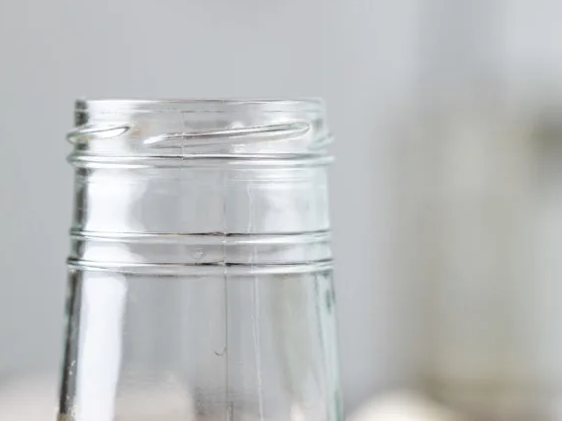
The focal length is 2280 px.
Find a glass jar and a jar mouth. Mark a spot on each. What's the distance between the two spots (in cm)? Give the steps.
Glass jar: pixel (195, 396), depth ~ 50.3 cm
Jar mouth: pixel (199, 129), depth ~ 50.8 cm
Offset in the image plane ~ 5.9 cm
Depth offset = 50.8 - 50.3 = 0.5 cm
Straight-line distance = sqrt(offset in the image plane**2 + depth offset**2) = sqrt(5.9**2 + 0.5**2) = 5.9 cm
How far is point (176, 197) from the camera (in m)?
0.510
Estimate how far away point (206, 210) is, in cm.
50.9
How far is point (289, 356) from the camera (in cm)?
51.2
